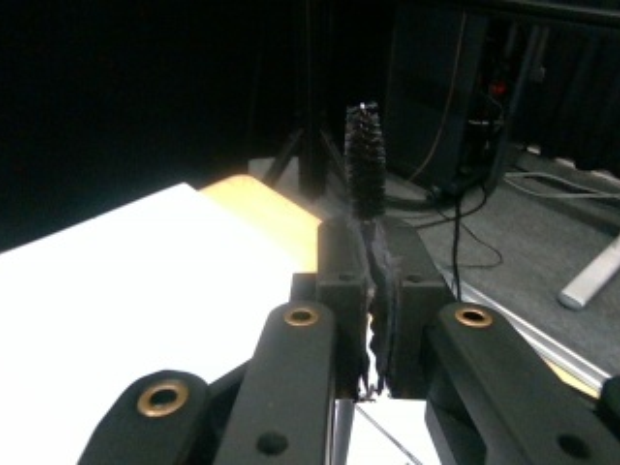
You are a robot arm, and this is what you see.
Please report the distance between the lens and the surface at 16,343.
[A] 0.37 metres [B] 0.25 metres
[A] 0.37 metres
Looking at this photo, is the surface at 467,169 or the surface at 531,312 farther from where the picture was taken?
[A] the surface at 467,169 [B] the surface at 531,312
[A] the surface at 467,169
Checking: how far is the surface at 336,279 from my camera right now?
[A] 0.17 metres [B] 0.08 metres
[B] 0.08 metres
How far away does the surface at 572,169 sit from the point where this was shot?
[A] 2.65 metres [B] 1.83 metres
[B] 1.83 metres
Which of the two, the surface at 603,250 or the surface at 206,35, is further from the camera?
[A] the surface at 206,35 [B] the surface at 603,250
[B] the surface at 603,250
